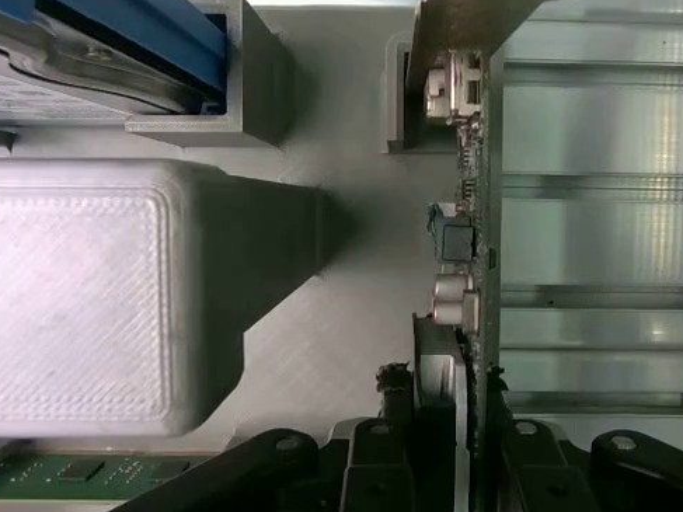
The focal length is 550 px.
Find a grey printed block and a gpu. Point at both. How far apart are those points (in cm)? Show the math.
Grey printed block: at (75, 289), depth: about 5.2 cm
Gpu: at (467, 234), depth: about 13.2 cm
Difference across the image: about 4.6 cm
Depth difference = 13.2 - 5.2 = 8.0 cm
Total distance = sqrt(difference across the image^2 + depth difference^2) = sqrt(4.6^2 + 8.0^2) = 9.2 cm
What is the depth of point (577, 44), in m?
0.193
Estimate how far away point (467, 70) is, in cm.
12.1
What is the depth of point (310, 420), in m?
0.197
